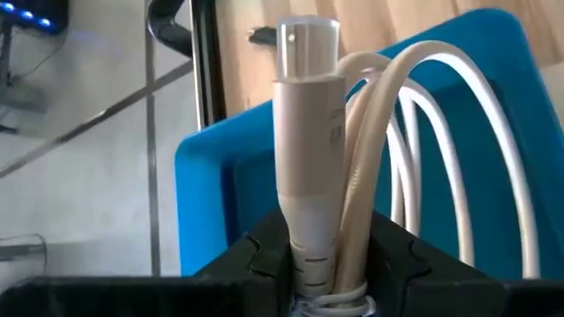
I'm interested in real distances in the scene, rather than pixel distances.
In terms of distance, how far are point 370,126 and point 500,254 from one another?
172 mm

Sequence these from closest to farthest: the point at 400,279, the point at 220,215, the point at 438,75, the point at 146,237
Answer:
the point at 400,279, the point at 438,75, the point at 220,215, the point at 146,237

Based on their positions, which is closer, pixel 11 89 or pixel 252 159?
pixel 252 159

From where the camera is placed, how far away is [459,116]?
0.717 ft

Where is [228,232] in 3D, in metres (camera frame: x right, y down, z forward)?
(-0.048, 0.068, 0.302)

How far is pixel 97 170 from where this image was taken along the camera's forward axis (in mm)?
2131

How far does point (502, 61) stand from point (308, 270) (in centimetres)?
18.7

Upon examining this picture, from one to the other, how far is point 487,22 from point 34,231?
309.9 centimetres

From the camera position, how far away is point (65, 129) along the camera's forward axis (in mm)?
2484

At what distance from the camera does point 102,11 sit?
2440mm

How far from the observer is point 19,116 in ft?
9.794

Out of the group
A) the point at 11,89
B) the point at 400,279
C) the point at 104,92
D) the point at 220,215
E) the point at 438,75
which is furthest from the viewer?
the point at 11,89

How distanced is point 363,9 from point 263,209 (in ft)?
0.641

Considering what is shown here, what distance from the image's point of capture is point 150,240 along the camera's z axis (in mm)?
1731

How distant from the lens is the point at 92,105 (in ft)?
7.557

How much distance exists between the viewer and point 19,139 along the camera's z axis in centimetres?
291.8

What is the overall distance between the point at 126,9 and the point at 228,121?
95.81 inches

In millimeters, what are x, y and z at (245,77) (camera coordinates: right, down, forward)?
(-38, -85, 343)

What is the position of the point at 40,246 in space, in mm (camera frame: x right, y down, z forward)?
(-1736, 638, 2414)

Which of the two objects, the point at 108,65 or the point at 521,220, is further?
the point at 108,65

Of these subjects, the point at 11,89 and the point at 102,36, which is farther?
the point at 11,89

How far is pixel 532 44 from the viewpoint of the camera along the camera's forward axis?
0.657ft

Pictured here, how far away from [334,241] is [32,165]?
332.0 centimetres
